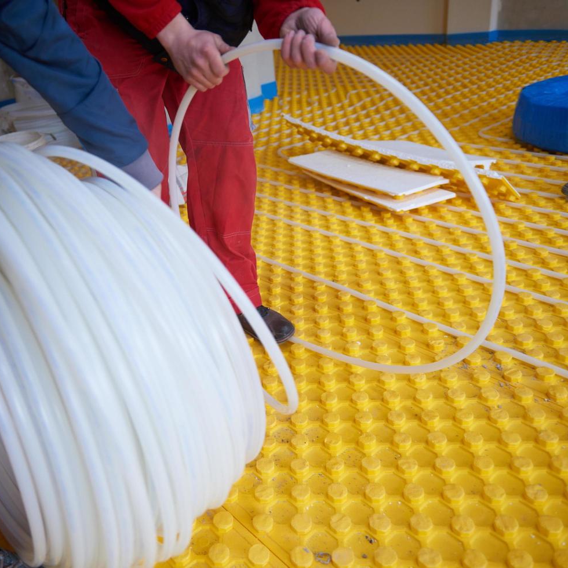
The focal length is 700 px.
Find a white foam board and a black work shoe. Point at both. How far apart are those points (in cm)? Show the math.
White foam board: at (405, 150), depth ~ 300.3 cm
Black work shoe: at (272, 323), depth ~ 202.7 cm
Gap in the image plane ~ 95.0 cm
Depth gap = 300.3 - 202.7 = 97.6 cm
Distance = sqrt(gap in the image plane**2 + depth gap**2) = sqrt(95.0**2 + 97.6**2) = 136.2 cm
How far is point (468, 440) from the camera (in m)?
1.629
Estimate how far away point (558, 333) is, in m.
1.893
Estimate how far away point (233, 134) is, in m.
1.946
